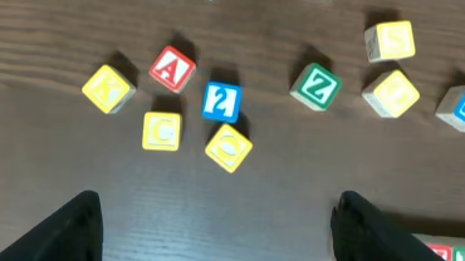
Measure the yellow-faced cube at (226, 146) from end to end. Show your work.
True span: about 3.1 cm
Edges: (213, 136), (243, 159)
Span in the image = sqrt((243 - 213)^2 + (159 - 136)^2) = 38 px
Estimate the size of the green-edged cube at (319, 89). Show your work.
True span: about 3.4 cm
Edges: (299, 76), (333, 98)
Span in the image = sqrt((333 - 299)^2 + (98 - 76)^2) = 40 px
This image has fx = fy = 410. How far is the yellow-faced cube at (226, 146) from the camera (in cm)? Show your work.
Depth = focal length * true span / span in the image = 410 * 3.1 / 38 = 33.4 cm
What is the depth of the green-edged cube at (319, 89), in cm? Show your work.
Depth = focal length * true span / span in the image = 410 * 3.4 / 40 = 34.9 cm
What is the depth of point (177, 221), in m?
0.359
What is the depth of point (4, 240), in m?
0.356
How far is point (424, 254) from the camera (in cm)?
6.5
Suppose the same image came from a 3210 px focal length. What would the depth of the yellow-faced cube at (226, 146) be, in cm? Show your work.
Depth = focal length * true span / span in the image = 3210 * 3.1 / 38 = 261.9 cm
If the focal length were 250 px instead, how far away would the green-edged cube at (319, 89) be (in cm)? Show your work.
Depth = focal length * true span / span in the image = 250 * 3.4 / 40 = 21.2 cm
